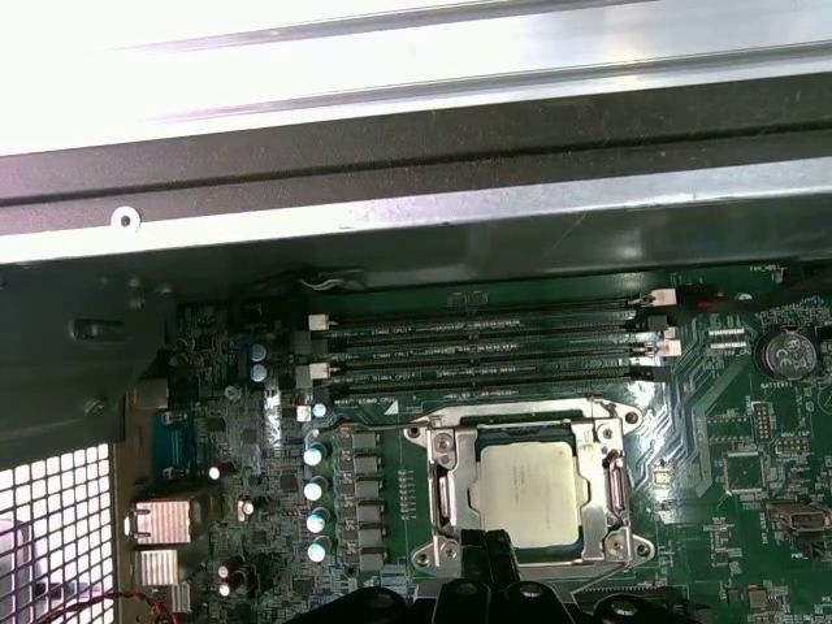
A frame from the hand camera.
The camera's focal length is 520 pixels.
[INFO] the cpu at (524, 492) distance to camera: 21.4 cm
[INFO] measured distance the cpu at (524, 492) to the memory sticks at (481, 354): 6.0 cm
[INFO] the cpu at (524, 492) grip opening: 4.5 cm
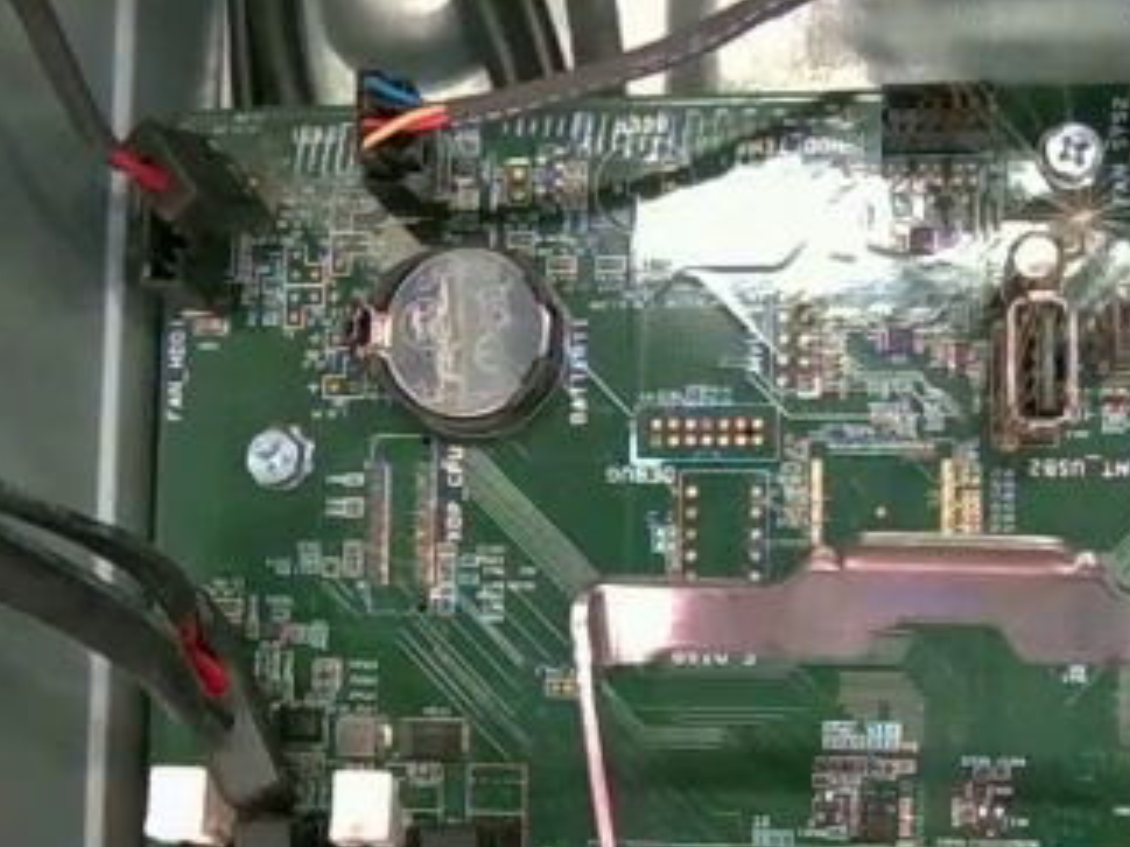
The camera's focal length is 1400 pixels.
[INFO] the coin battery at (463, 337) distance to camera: 16.2 cm
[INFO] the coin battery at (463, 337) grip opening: 2.4 cm
